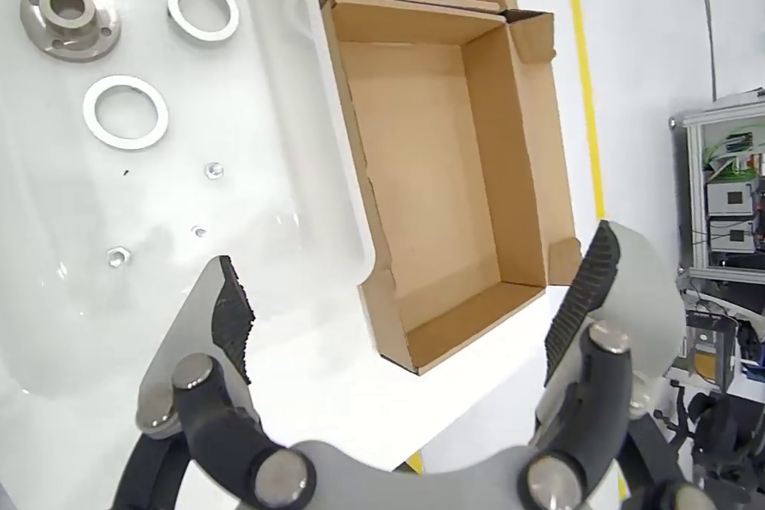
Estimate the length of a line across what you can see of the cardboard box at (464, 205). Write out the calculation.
Physical size ≈ 32.7 cm
Edge pixels: (436, 4), (483, 332)
Size in pixels = √((483 − 436)² + (332 − 4)²) = 331 px
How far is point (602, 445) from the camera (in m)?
0.064
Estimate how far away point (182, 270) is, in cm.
27.5
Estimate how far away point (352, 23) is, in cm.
30.9
